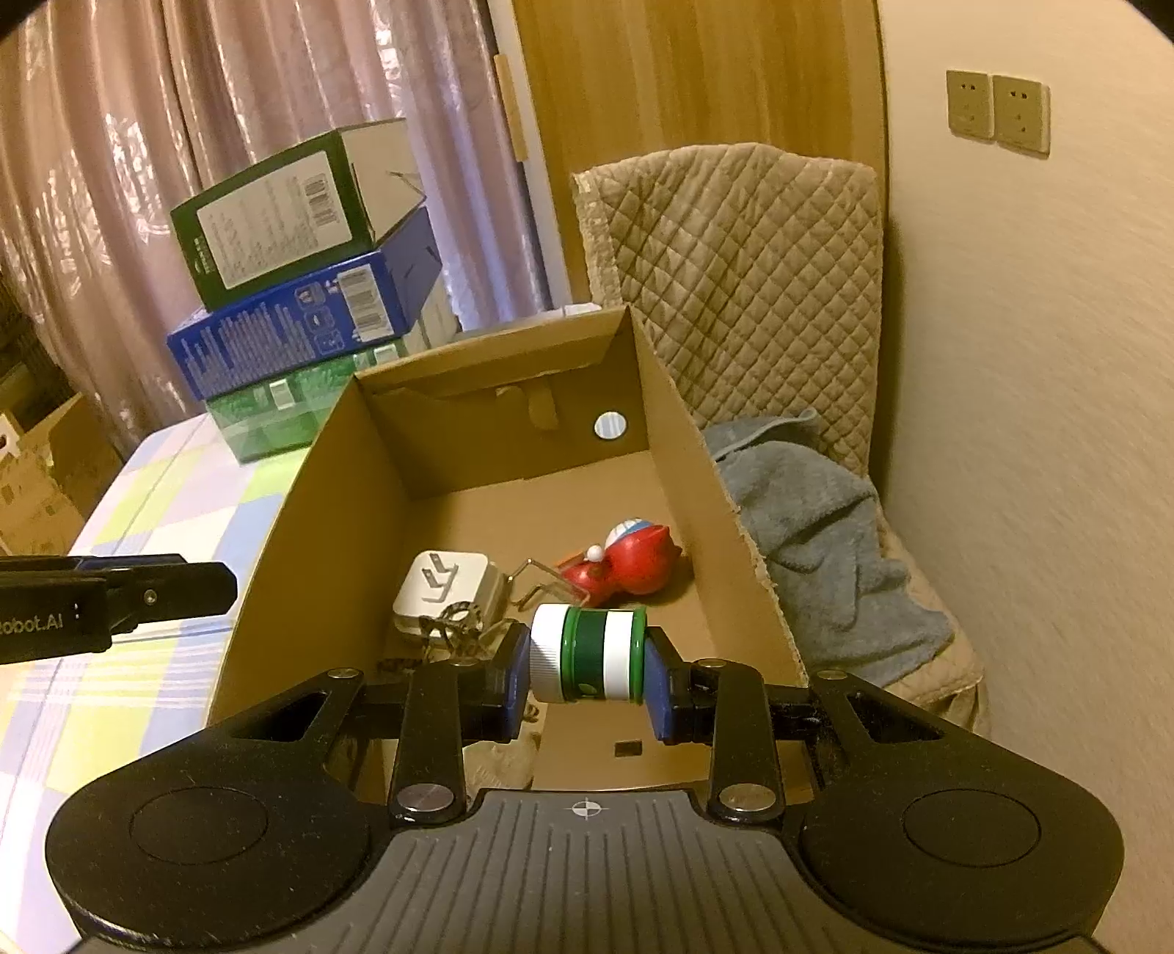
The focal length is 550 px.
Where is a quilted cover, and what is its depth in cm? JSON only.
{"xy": [743, 253], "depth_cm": 62.8}
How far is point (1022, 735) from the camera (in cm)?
56.8
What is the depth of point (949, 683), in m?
0.554
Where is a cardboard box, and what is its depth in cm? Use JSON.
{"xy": [320, 203], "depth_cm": 39.8}
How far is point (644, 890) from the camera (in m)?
0.044
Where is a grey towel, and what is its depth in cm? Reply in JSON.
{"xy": [808, 511], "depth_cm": 64.3}
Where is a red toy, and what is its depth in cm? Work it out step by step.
Position in the image: (637, 555)
Endpoints: (587, 593), (670, 535)
Size in pixels = sqrt((670 - 587)**2 + (593 - 535)**2) = 101 px
Real size ~ 5.9 cm
Distance = focal length * real size / size in pixels = 550 * 5.9 / 101 = 32.1 cm
